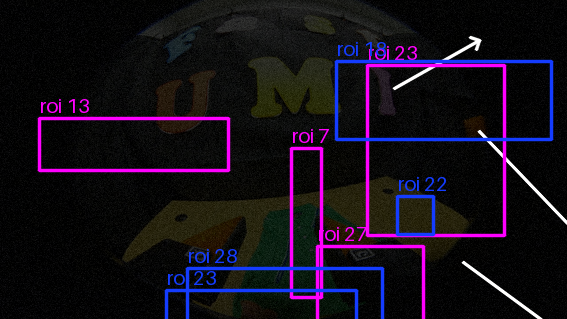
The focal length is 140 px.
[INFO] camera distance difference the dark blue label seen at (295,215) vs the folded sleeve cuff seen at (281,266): 190 millimetres
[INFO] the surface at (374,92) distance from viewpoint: 482 millimetres
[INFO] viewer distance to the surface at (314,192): 585 millimetres
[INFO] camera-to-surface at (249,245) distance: 290 millimetres
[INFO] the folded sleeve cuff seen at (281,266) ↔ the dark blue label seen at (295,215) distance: 201 millimetres
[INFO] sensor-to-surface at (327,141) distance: 520 millimetres
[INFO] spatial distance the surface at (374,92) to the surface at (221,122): 681 millimetres
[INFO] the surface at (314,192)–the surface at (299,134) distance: 281 millimetres
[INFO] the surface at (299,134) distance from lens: 505 millimetres
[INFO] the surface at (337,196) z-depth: 511 millimetres
